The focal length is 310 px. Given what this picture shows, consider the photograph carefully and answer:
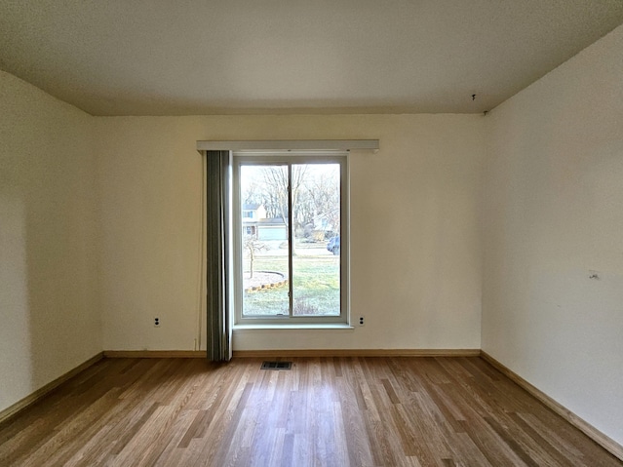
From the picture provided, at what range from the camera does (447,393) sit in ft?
8.25

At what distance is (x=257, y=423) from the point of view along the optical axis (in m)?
2.13

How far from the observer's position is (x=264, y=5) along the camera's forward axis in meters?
1.59

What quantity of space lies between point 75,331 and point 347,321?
8.75 ft

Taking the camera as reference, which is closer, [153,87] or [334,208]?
[153,87]

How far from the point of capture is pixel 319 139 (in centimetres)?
317

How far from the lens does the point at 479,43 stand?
1.93 m

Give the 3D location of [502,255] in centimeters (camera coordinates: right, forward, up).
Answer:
(181, 290, -21)

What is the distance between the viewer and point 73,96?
8.75 ft

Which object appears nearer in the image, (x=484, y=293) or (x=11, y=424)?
(x=11, y=424)

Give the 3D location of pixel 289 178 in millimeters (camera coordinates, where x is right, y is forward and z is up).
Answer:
(-244, 3345, 599)

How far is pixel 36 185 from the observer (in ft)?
8.16

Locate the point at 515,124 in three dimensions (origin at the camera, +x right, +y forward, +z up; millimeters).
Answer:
(1804, 2705, 967)

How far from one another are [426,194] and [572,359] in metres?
1.79

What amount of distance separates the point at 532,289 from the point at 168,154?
3.62 metres

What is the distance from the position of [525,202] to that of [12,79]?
13.6 feet

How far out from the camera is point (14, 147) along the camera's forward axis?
231 centimetres

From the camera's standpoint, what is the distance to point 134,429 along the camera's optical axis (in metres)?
2.08

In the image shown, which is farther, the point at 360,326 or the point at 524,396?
the point at 360,326

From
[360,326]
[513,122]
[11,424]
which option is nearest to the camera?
[11,424]

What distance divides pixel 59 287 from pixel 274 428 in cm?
225

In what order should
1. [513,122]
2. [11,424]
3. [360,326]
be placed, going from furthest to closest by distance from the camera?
[360,326] → [513,122] → [11,424]

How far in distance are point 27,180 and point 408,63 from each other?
10.00ft
